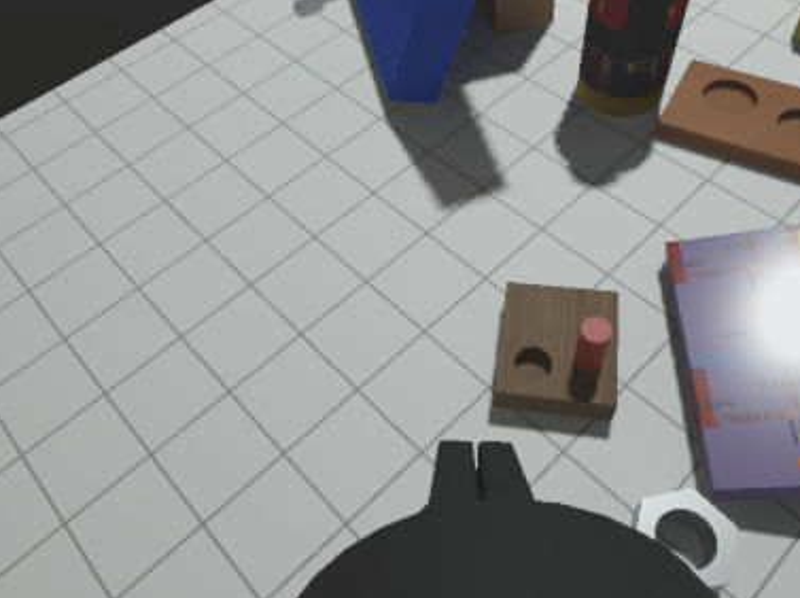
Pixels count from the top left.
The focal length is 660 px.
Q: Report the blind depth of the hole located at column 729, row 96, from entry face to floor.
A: 0.6 cm
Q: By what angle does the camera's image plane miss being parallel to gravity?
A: 56 degrees
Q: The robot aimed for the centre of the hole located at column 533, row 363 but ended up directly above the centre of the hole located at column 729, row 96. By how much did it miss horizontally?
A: 23.6 cm
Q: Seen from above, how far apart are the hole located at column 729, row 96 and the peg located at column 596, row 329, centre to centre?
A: 22.0 cm
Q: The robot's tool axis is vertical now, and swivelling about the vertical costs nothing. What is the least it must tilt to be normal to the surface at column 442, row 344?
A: 0 degrees
